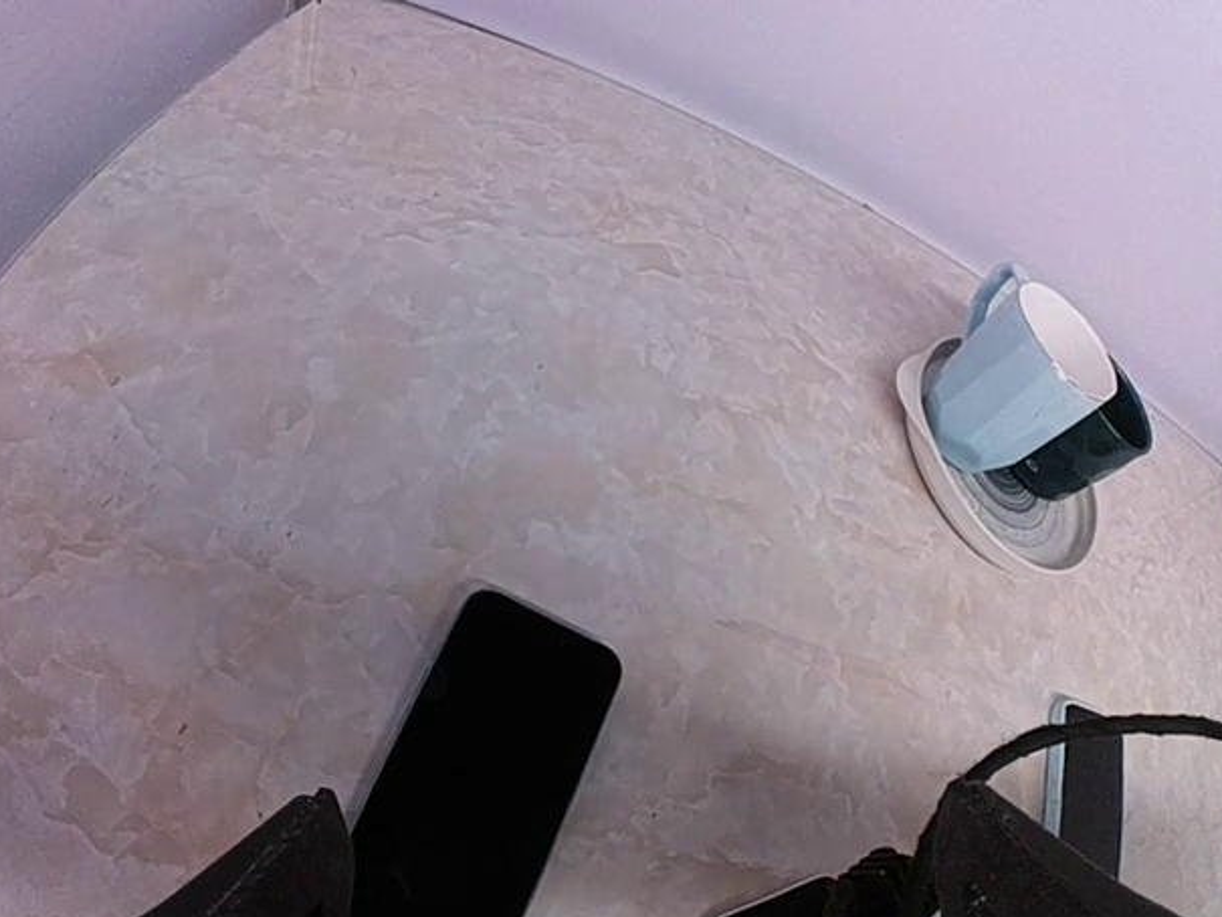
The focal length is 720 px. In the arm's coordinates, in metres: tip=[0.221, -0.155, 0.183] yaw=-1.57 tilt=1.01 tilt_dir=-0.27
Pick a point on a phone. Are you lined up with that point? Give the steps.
Phone: pixel (473, 792)
Going straight down, the gripper lands at: (456, 839)
Error right in the picture: about 0.006 m
Error up in the picture: about 0.018 m
Picture right, in the arm's axes = (cos(yaw), sin(yaw)) = (cos(-1.57), sin(-1.57)) = (0.001, -1.000)
Picture up, in the arm's axes = (-sin(yaw), cos(yaw)) = (1.000, 0.001)
Move = error right * picture right + error up * picture up = 0.006 * (0.001, -1.000) + 0.018 * (1.000, 0.001) = (0.018, -0.006) m
New position = tip + move = (0.221, -0.155) + (0.018, -0.006) = (0.239, -0.161) m
Distance to move = sqrt(0.018^2 + (-0.006)^2) = 0.019 m
Lined up (within 0.02 m)? 0.019 < 0.02, so yes
